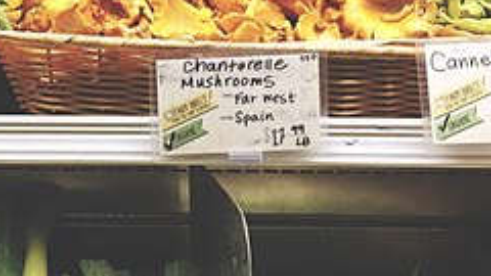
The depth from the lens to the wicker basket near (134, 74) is 1.448m.
